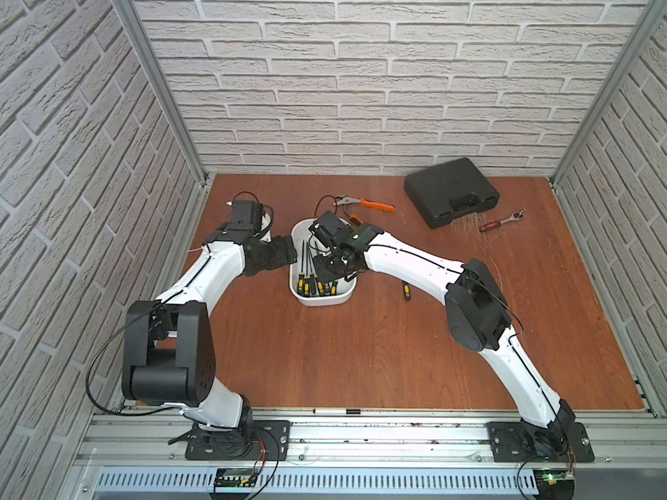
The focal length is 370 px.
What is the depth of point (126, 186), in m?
0.871
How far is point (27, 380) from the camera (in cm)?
61.9
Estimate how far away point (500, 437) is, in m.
0.755
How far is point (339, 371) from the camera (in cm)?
84.6
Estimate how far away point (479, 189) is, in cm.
113.2
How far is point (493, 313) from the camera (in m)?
0.604
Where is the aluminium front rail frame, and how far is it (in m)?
(421, 468), 0.742 m
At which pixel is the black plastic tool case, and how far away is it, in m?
(442, 194), 1.132 m
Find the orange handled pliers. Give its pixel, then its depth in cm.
(346, 199), 116.1 cm
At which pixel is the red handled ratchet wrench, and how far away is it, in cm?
(519, 214), 111.3 cm
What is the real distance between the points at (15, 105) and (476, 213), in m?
1.058
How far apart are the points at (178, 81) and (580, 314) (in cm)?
121.0
